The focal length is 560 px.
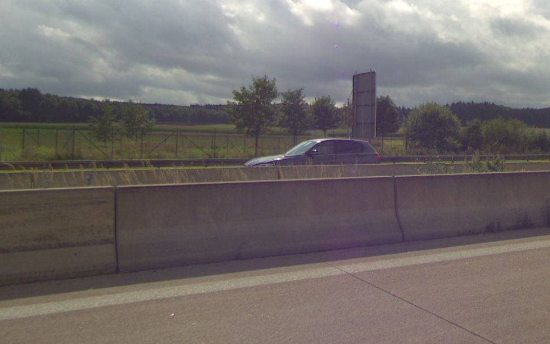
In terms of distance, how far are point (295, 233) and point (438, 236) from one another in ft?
6.47

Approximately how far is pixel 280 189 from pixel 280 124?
187 feet

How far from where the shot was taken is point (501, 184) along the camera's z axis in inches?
324

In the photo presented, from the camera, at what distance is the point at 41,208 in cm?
582

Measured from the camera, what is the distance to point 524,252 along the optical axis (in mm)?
6380

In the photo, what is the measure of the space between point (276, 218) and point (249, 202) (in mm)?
369

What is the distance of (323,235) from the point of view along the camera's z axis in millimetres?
6849

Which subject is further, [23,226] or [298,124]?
[298,124]

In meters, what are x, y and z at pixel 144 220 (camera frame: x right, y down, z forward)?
(-1.36, 0.48, 6.23)

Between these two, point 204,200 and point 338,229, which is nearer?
point 204,200

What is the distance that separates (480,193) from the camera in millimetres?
8077

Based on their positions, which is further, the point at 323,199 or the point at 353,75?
the point at 353,75

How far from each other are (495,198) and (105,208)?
5499 mm

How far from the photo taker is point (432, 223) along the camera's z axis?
753 centimetres

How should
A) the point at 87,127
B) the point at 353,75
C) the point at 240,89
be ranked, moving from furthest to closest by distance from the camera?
the point at 240,89 → the point at 87,127 → the point at 353,75

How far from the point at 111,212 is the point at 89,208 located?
0.73 feet

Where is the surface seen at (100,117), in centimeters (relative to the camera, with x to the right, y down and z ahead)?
(-1420, -441, 4822)

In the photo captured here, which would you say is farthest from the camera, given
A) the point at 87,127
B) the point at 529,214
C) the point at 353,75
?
the point at 87,127

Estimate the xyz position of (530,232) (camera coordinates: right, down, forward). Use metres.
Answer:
(3.53, 0.82, 7.42)

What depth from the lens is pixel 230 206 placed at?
21.5 ft

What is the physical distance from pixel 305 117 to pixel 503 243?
177ft

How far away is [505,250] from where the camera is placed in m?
6.50

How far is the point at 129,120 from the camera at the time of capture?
5053 centimetres
